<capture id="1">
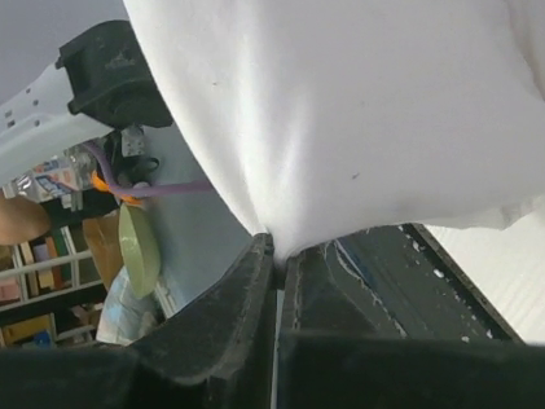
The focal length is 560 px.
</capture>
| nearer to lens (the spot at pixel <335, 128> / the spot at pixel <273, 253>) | the spot at pixel <273, 253> |
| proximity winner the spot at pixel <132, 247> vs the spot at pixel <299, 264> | the spot at pixel <299, 264> |
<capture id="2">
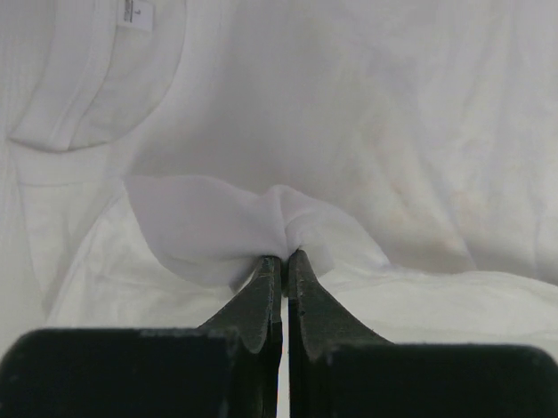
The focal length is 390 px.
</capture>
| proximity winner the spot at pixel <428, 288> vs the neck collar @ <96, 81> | the neck collar @ <96, 81> |
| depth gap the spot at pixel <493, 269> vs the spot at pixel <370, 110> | 68 mm |
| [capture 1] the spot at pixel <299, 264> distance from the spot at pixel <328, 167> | 42 mm |
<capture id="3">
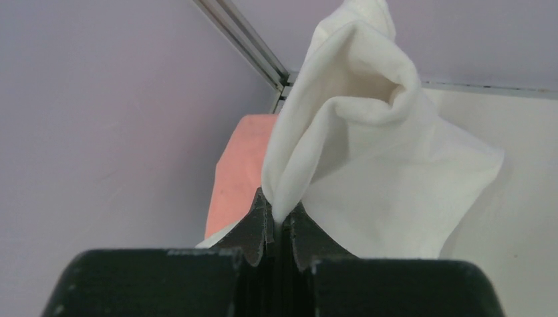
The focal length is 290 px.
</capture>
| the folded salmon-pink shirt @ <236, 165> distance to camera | 409 mm |
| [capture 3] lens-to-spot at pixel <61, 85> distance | 307 mm |
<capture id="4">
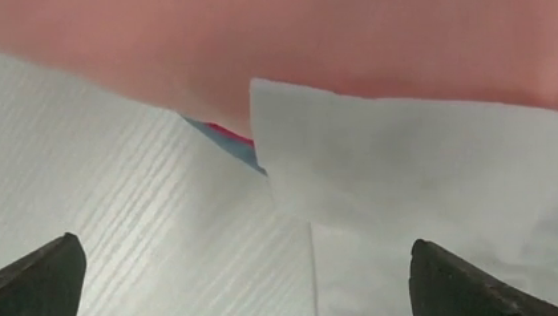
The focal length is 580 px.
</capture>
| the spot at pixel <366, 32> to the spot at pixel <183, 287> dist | 152 mm |
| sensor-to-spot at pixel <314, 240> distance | 257 mm |
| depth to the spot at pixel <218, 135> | 245 mm |
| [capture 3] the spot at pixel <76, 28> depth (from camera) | 307 mm |
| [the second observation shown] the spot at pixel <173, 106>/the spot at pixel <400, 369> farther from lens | the spot at pixel <173, 106> |
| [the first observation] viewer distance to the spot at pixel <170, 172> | 802 mm |
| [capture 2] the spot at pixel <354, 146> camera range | 247 mm |
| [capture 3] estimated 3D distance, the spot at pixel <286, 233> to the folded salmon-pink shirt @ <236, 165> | 326 mm |
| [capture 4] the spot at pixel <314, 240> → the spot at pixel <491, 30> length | 129 mm |
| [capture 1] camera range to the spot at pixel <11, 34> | 739 mm |
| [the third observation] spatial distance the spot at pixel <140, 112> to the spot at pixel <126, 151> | 53 mm |
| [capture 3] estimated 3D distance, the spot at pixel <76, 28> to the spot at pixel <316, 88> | 313 mm |
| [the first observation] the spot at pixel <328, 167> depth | 152 mm |
